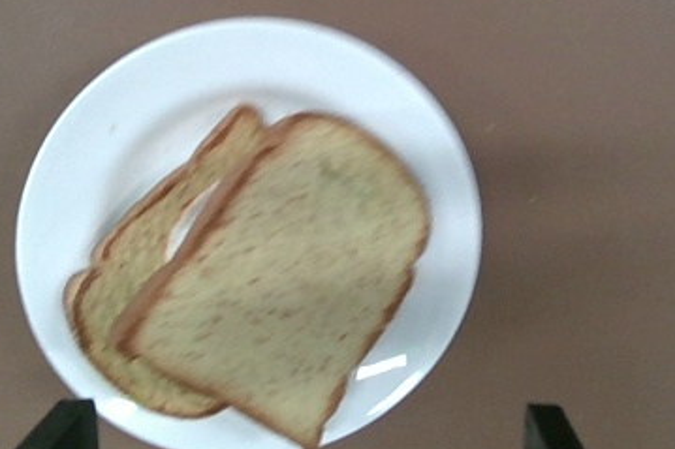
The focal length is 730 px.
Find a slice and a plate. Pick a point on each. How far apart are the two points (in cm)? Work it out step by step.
Slice: at (292, 271), depth ≈ 33.6 cm
Plate: at (138, 121), depth ≈ 34.3 cm
Offset across the image ≈ 10.1 cm
Depth offset = 34.3 − 33.6 = 0.7 cm
Straight-line distance = √(offset across the image² + depth offset²) = √(10.1² + 0.7²) = 10.1 cm
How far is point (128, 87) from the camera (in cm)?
33.4
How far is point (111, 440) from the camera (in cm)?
39.3
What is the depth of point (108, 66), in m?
0.358
